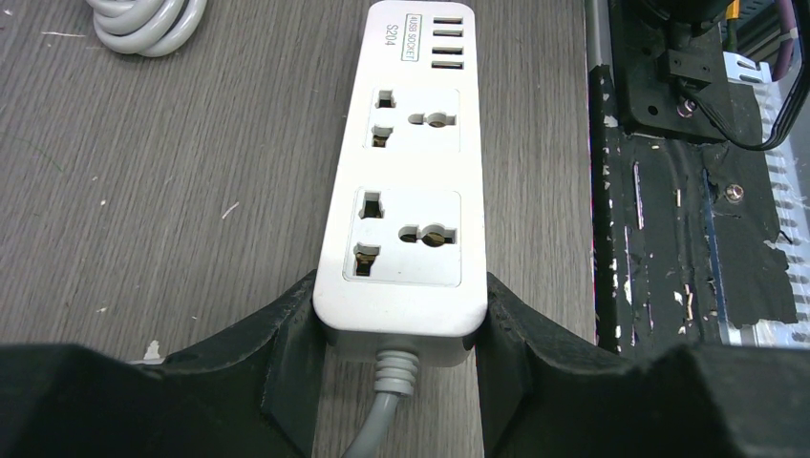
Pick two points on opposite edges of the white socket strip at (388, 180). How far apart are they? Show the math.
Physical span ≈ 4.6 cm
Endpoints: (336, 177), (481, 186)
Span in the image = sqrt((481 - 336)^2 + (186 - 177)^2) = 145 px
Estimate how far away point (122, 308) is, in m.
0.16
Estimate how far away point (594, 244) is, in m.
0.21
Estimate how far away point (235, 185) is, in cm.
18.3
